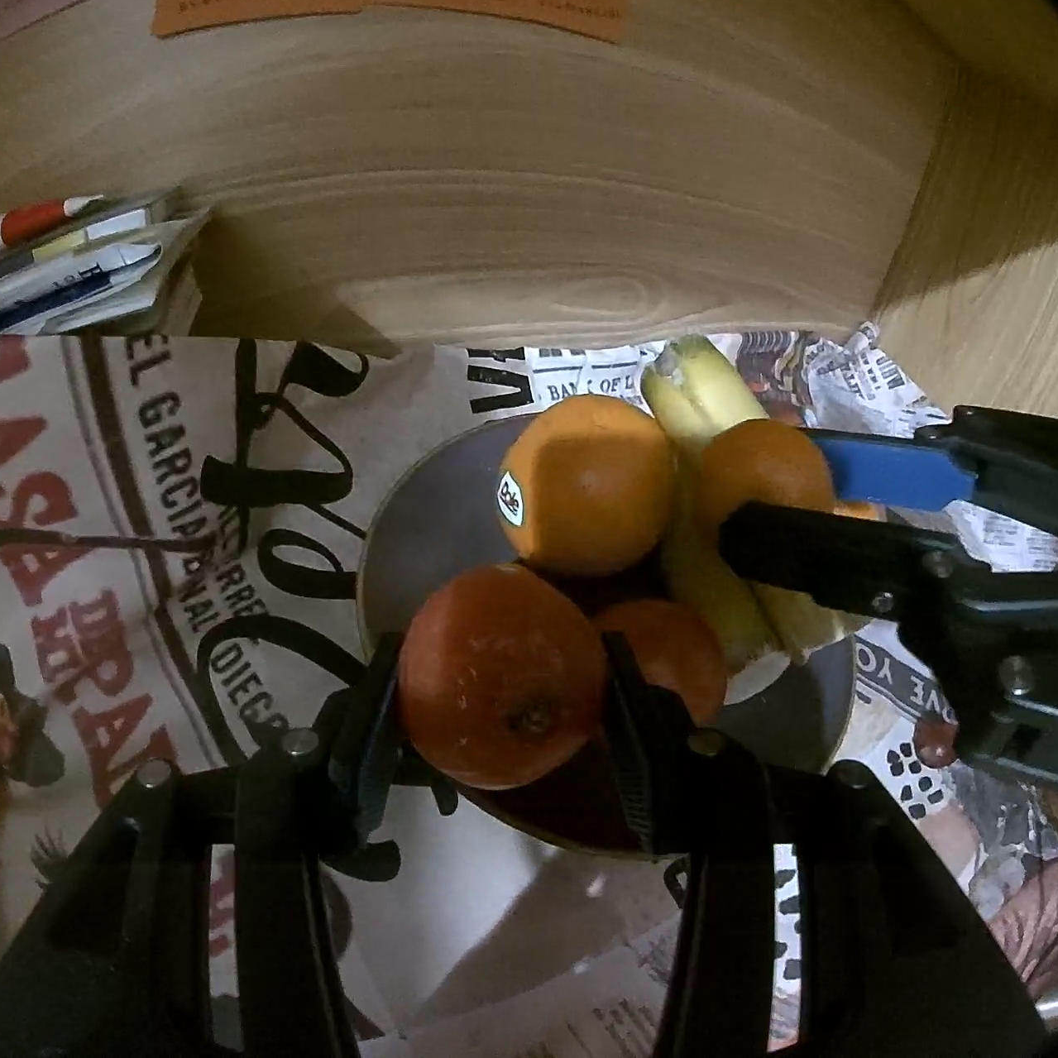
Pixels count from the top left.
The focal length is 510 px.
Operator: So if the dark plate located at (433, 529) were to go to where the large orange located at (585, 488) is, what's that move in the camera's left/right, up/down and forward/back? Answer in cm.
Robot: 5.2 to the right, 1.4 up, 3.8 back
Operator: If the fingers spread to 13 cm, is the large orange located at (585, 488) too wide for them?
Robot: nope
